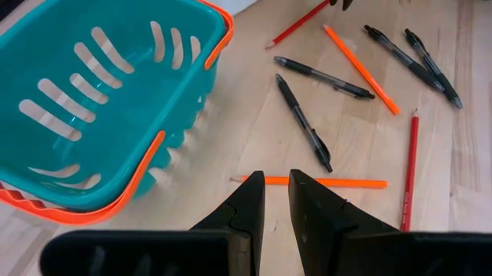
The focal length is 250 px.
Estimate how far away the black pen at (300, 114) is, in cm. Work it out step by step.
Actual span ~ 14.0 cm
Endpoints: (277, 73), (332, 170)
Span in the image = sqrt((332 - 277)**2 + (170 - 73)**2) = 112 px
Distance = focal length * actual span / span in the image = 250 * 14.0 / 112 = 31.2 cm
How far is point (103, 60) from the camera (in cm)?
29.4
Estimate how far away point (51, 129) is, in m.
0.262
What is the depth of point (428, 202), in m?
0.272
